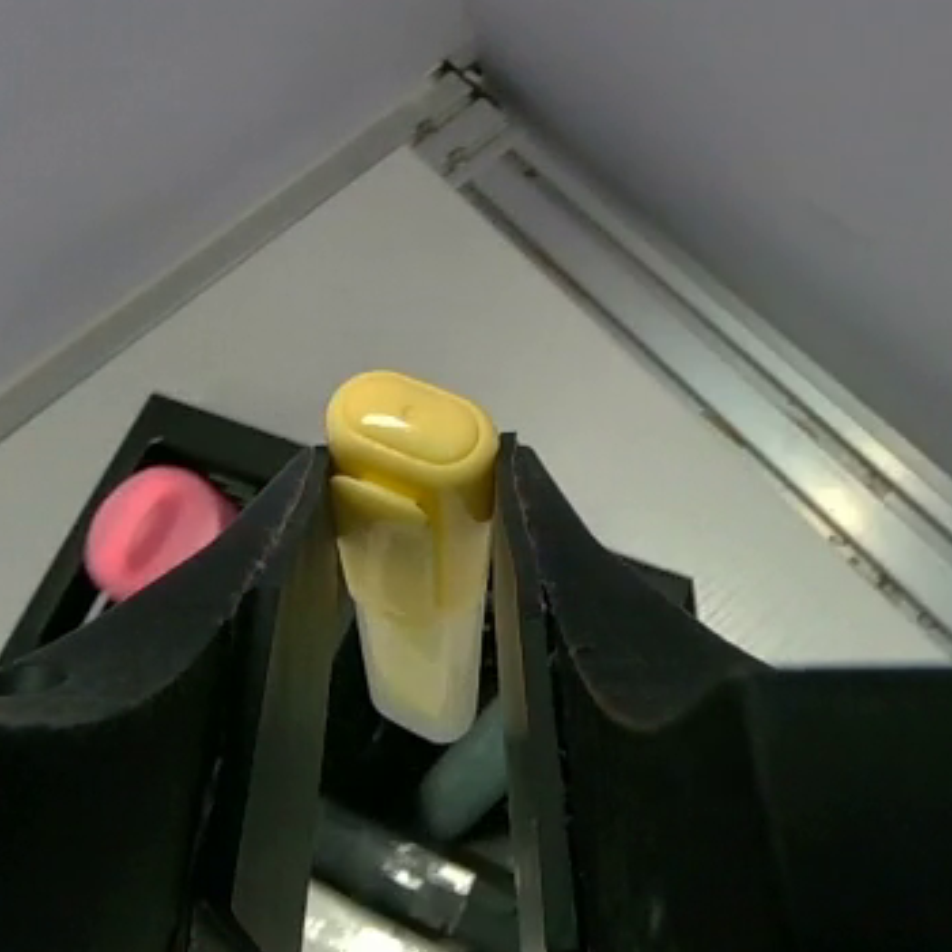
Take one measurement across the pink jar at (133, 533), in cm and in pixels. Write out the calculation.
True size ~ 4.3 cm
Edges: (85, 566), (211, 482)
Size in pixels = sqrt((211 - 85)**2 + (566 - 482)**2) = 151 px
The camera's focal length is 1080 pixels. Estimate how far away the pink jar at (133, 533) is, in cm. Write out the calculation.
Depth = focal length * true size / size in pixels = 1080 * 4.3 / 151 = 30.8 cm
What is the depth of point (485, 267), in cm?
52.6
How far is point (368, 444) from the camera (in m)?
0.140
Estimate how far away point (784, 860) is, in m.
0.031
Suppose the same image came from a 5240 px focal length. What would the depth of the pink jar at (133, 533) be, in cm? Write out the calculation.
Depth = focal length * true size / size in pixels = 5240 * 4.3 / 151 = 149.2 cm
